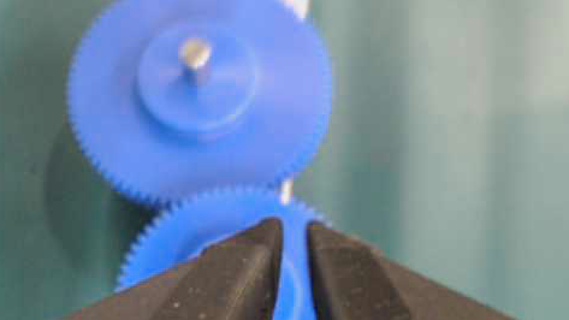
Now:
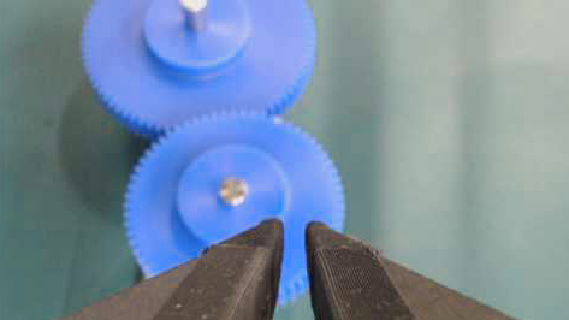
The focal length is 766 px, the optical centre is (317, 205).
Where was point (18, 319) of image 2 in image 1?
out of view
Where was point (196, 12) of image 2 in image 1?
[197, 68]
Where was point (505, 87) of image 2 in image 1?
[541, 132]
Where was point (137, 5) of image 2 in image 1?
[130, 49]
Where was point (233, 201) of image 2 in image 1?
hidden
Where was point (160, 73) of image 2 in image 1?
[156, 133]
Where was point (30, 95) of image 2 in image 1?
[11, 137]
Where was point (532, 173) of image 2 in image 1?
[568, 234]
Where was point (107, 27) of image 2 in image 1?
[96, 75]
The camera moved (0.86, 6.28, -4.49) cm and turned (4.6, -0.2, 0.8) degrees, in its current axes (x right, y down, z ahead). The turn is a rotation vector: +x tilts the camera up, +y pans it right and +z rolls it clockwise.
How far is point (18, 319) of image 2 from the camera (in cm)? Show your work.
Match in image 1: out of view, so can't triangulate
Estimated depth ~ 39.0 cm
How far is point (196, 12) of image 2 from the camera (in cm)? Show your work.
Match in image 1: (197, 68)
Lens distortion: small
Corrected for the turn = (197, 68) rotated by (-4.6, 0.2, -0.8) degrees = (200, 132)
Parallax in y = 132 - 12 = 120 px
Pixels from centre = 132 - 205 = -73 px
Depth = (focal length * move down - pixels from centre * move ahead) / parallax = (766 * 6.28 - (-73) * (-4.49)) / 120 = (4810.48 - 327.77) / 120 = 4482.71 / 120 = 37.4 cm
